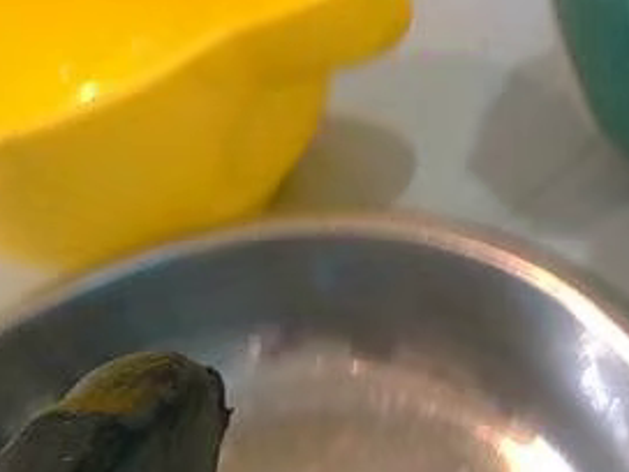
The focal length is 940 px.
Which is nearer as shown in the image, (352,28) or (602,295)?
(602,295)

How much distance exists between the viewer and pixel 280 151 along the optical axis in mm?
193

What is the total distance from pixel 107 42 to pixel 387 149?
3.07 inches

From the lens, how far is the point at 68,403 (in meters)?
0.09

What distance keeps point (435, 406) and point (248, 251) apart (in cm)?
4.6

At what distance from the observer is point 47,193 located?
0.18 metres

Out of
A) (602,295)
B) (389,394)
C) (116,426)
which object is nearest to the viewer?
(116,426)

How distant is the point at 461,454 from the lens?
0.517 ft

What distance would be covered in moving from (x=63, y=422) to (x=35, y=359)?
0.11m

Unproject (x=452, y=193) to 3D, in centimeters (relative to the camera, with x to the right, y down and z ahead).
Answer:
(3.2, -1.0, 21.9)

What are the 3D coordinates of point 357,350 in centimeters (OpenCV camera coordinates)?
(0.8, 2.2, 17.3)

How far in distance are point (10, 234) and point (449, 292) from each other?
0.294ft

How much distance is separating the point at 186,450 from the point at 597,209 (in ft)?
0.45

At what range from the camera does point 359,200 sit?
0.23 m

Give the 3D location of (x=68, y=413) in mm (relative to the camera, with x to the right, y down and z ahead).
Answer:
(-21, 15, 82)

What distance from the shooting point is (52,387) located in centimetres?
18.5

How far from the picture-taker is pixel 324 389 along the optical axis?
0.573 feet

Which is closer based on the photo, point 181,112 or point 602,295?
point 602,295

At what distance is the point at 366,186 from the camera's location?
228 millimetres

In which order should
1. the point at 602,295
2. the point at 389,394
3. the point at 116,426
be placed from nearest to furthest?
1. the point at 116,426
2. the point at 602,295
3. the point at 389,394

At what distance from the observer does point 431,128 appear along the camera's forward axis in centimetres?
23.8

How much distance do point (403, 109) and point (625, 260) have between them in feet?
0.27

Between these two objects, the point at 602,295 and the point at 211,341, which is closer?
the point at 602,295
